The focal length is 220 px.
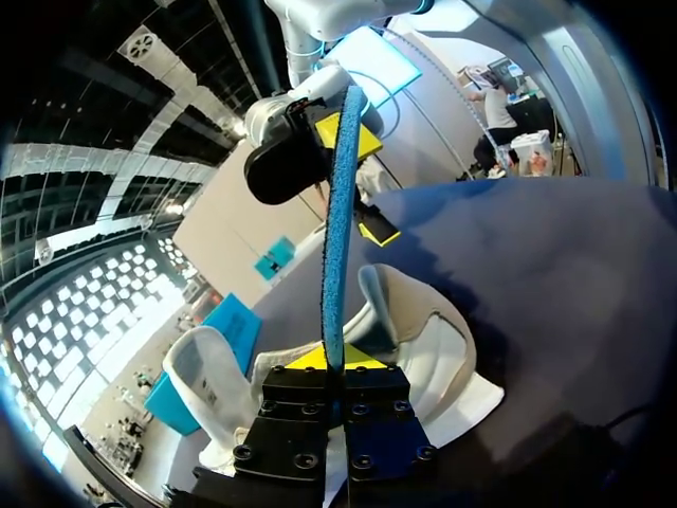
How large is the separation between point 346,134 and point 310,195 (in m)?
2.12

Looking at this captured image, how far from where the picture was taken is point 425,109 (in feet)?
5.90

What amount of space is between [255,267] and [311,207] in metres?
0.83

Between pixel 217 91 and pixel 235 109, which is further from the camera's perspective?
pixel 235 109

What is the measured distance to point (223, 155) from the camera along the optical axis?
18.847 ft

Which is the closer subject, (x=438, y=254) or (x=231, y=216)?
(x=438, y=254)

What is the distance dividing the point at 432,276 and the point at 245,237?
2.25 metres

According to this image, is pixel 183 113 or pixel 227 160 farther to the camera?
pixel 183 113

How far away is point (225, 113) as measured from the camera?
446.0cm

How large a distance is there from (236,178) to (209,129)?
4.72 m

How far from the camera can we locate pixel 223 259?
2314mm

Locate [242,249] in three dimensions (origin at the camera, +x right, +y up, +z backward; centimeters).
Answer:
(-101.5, 10.8, -227.1)

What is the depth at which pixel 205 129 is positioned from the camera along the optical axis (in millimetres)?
4640

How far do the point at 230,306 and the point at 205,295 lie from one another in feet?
12.61

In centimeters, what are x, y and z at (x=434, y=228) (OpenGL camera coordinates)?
(16.7, 5.4, -35.7)

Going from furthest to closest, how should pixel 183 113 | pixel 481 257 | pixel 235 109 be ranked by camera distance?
1. pixel 235 109
2. pixel 183 113
3. pixel 481 257

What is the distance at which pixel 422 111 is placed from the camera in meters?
1.78

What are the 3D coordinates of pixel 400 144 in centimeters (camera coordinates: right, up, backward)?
(62.4, 112.6, -192.9)

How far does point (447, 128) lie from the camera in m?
1.88

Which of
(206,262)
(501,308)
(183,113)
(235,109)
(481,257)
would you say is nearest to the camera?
(501,308)

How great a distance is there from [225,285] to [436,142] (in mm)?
2846

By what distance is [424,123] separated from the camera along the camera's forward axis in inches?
72.96

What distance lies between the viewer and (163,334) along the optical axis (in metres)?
4.84
